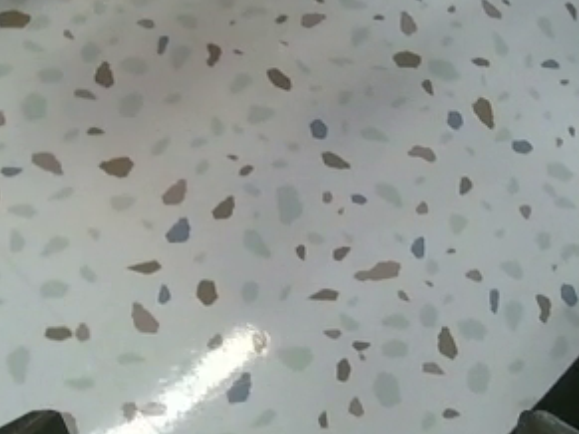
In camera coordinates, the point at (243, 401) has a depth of 17 in.
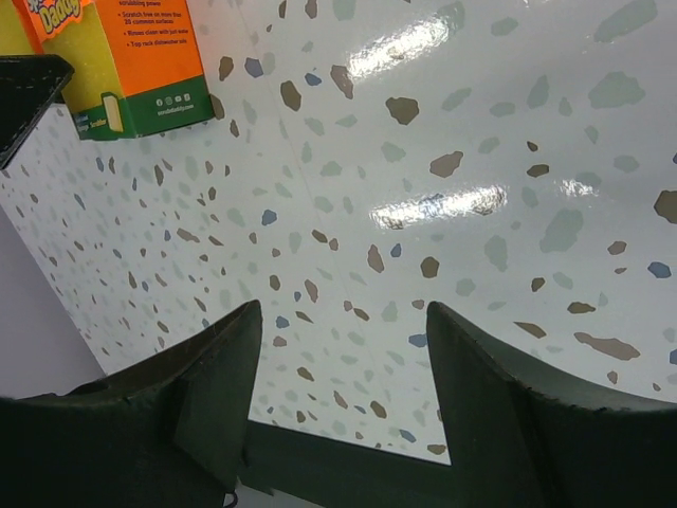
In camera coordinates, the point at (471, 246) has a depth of 10 in.
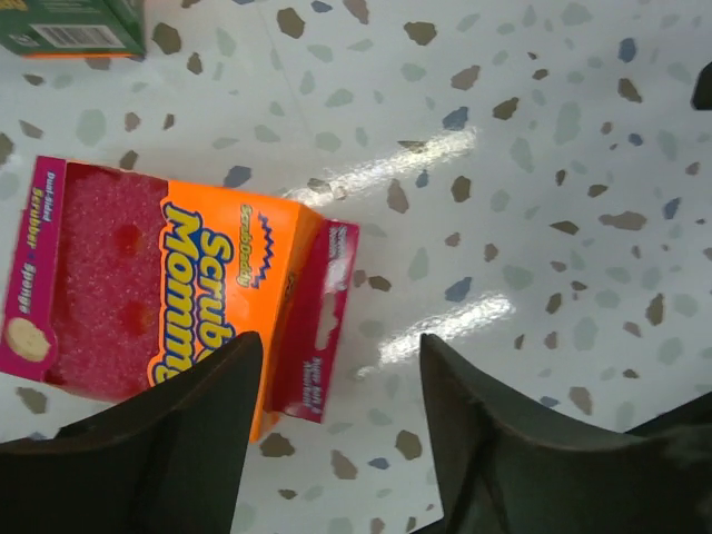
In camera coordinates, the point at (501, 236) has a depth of 10 in.
